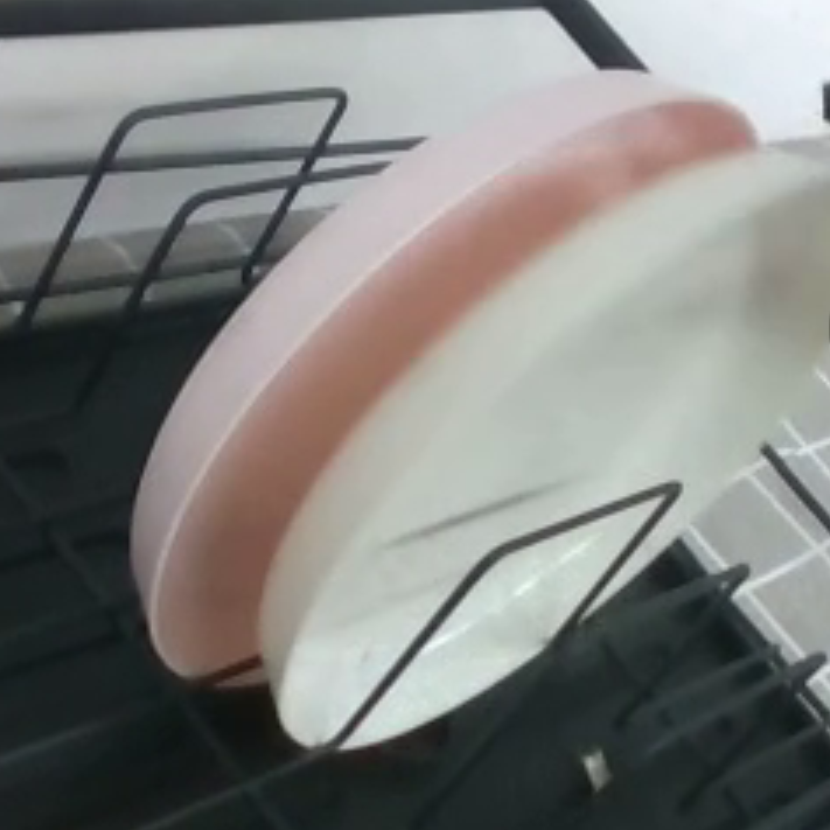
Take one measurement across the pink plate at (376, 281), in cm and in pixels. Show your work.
True span ≈ 15.1 cm
Edges: (142, 588), (640, 75)
Span in pixels = √((640 - 142)² + (588 - 75)²) = 715 px
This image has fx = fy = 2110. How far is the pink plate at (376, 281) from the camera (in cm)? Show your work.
Distance = focal length · true span / span in pixels = 2110 · 15.1 / 715 = 44.6 cm
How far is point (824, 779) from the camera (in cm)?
65.1
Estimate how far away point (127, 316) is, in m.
0.61
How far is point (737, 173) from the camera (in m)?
0.45
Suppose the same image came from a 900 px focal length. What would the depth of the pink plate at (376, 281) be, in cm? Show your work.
Distance = focal length · true span / span in pixels = 900 · 15.1 / 715 = 19.0 cm
